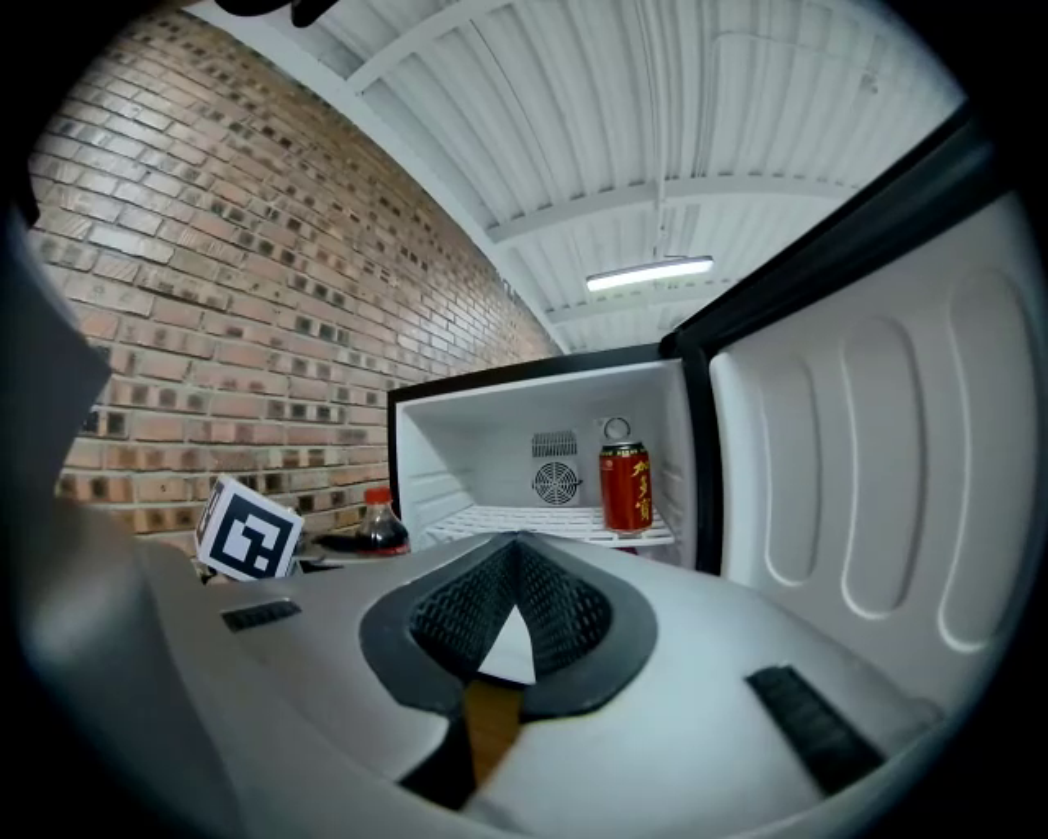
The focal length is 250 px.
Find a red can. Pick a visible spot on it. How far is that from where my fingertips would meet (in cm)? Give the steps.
Where the fingertips would meet: at (509, 530), depth ≈ 10.7 cm
Red can: at (624, 461), depth ≈ 28.5 cm
Ahead = object depth - fingertip depth = 28.5 - 10.7 = 17.8 cm
Right of the fingertips ≈ 12.8 cm
Down from the fingertips ≈ 0.4 cm
Total distance = √(ahead² + right² + down²) = √(17.8² + 12.8² + 0.4²) = 21.9 cm
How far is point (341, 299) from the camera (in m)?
0.620
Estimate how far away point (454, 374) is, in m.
1.148
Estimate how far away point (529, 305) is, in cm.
227.7
